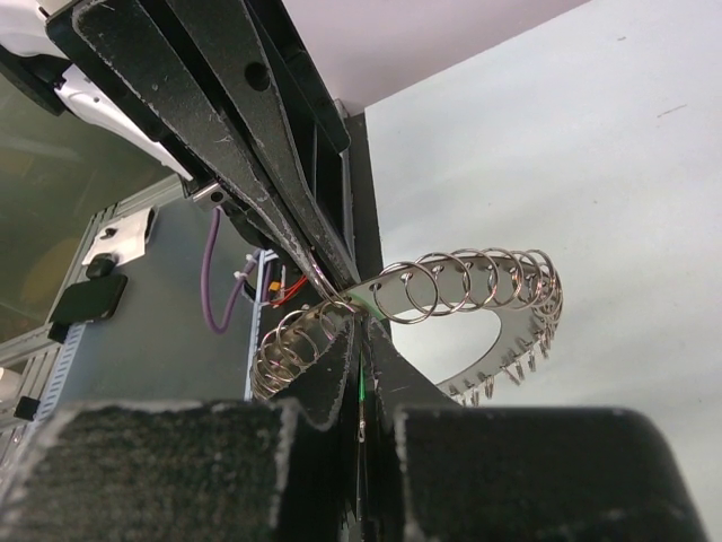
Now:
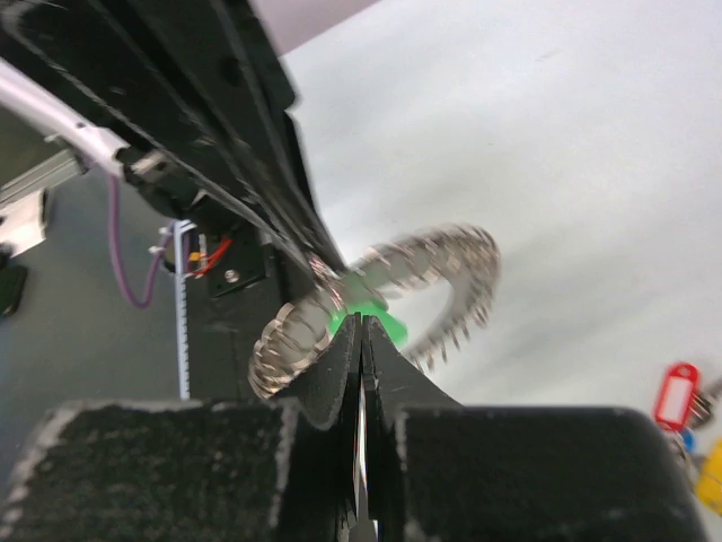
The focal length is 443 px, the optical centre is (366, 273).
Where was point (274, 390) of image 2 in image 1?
moved
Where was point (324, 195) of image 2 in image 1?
[408, 240]
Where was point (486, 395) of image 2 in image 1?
hidden
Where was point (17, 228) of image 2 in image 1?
[125, 240]
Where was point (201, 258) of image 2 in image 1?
[280, 288]
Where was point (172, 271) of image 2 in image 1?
[251, 298]
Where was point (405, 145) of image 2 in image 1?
[499, 196]
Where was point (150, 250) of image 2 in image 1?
[235, 274]
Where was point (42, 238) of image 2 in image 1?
[143, 252]
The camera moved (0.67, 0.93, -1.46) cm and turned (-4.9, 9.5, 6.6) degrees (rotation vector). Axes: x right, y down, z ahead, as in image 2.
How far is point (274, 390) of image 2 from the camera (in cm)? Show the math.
Match in image 1: it moved, so can't triangulate
Depth by eye: about 20.1 cm
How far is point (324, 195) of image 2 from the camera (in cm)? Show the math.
Match in image 1: (408, 240)
Lens distortion: small
With the camera's turn undone = (408, 240) rotated by (4.9, -9.5, -6.6) degrees = (328, 201)
Disparity in y = 201 - 195 = 6 px, too small to triangulate
Depth by eye: about 49.3 cm
